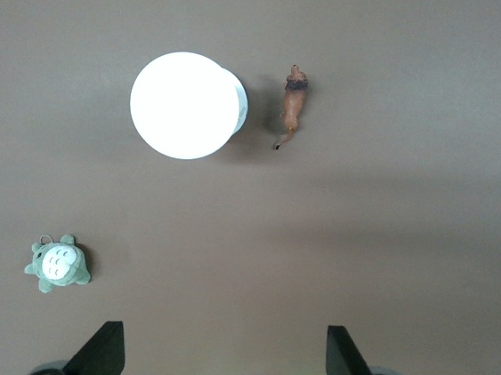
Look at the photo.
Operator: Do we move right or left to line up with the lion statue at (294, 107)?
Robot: Right
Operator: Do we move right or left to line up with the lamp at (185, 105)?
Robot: Left
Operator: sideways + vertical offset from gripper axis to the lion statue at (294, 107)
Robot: 81 millimetres to the right and 194 millimetres up
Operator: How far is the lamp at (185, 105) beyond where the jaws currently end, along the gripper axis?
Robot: 217 millimetres
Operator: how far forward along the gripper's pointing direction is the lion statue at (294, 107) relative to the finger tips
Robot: 383 millimetres
